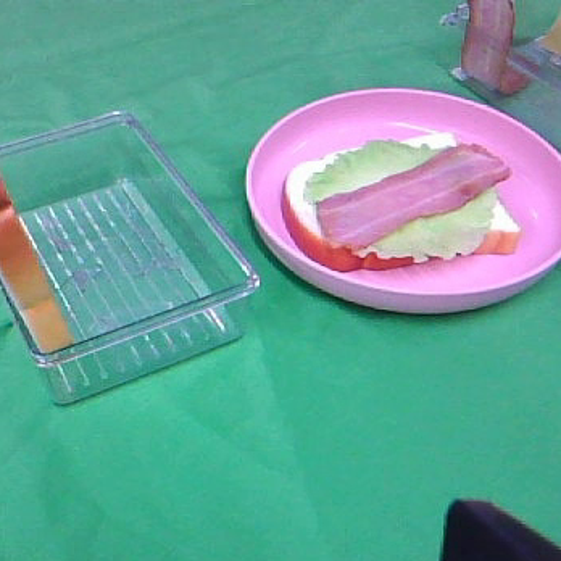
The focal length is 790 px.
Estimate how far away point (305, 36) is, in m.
0.703
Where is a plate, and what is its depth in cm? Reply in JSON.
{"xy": [540, 194], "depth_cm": 52.7}
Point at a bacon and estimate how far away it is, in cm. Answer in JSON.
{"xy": [355, 218], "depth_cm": 49.5}
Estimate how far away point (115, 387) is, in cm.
45.3
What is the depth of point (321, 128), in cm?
58.0
